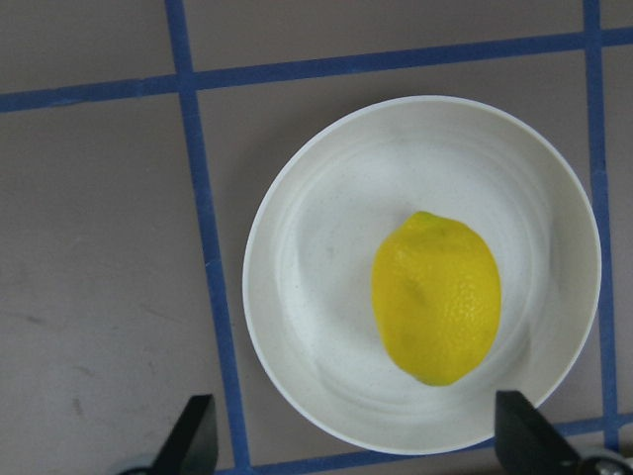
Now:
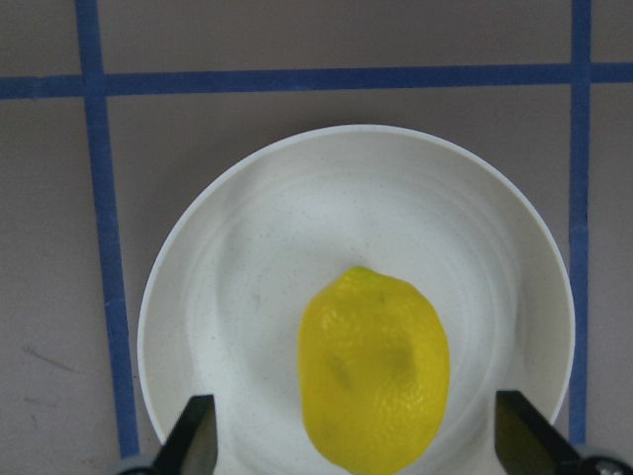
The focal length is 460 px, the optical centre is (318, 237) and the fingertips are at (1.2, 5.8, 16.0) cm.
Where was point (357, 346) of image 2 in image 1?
[427, 270]
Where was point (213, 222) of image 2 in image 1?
[293, 189]
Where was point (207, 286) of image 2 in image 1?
[289, 243]
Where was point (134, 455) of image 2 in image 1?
[235, 390]
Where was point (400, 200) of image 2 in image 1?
[445, 159]
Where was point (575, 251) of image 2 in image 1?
[596, 193]
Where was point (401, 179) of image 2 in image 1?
[446, 141]
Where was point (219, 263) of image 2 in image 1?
[298, 223]
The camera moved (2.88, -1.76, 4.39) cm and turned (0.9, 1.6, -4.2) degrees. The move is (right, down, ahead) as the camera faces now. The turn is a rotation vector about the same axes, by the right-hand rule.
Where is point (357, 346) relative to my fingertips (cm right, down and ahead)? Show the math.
Match in image 1: (427, 270)
Lens distortion: small
Corrected for the turn = (427, 270) rotated by (-0.9, -1.6, 4.2) degrees = (411, 284)
Disparity in y = 284 - 346 = -62 px
Pixels from centre = 284 - 237 = 47 px
Depth = (focal length * move down - pixels from centre * move ahead) / disparity = (460 * (-1.76) - 47 * 4.39) / (-62) = (-809.6 - 206.33) / (-62) = -1015.93 / (-62) = 16.4 cm
Right of the camera = (x - centre x) * depth / focal length = (357 - 318) * 16.4 / 460 = 1.4 cm
Down from the camera = (y - centre y) * depth / focal length = (346 - 237) * 16.4 / 460 = 3.9 cm
From the fingertips = (right, down, depth) - fingertips = (1.4, 3.9, 16.4) - (1.2, 5.8, 16.0) = (0.2, -1.9, 0.4) cm
Is that point where the fingertips would close? maybe
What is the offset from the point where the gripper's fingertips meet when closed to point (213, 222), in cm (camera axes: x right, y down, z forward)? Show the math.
Match in image 1: (293, 189)
Lens distortion: small
Corrected for the turn = (293, 189) rotated by (-0.9, -1.6, 4.2) degrees = (283, 194)
Disparity in x = 283 - 213 = 70 px
Pixels from centre = 283 - 318 = -35 px
Depth = (focal length * move right - pixels from centre * move ahead) / disparity = (460 * 2.88 - (-35) * 4.39) / 70 = (1324.8 - (-153.65)) / 70 = 1478.45 / 70 = 21.1 cm
Right of the camera = (x - centre x) * depth / focal length = (213 - 318) * 21.1 / 460 = -4.8 cm
Down from the camera = (y - centre y) * depth / focal length = (222 - 237) * 21.1 / 460 = -0.7 cm
From the fingertips = (right, down, depth) - fingertips = (-4.8, -0.7, 21.1) - (1.2, 5.8, 16.0) = (-6.0, -6.5, 5.1) cm
Is that point where the fingertips would close? no
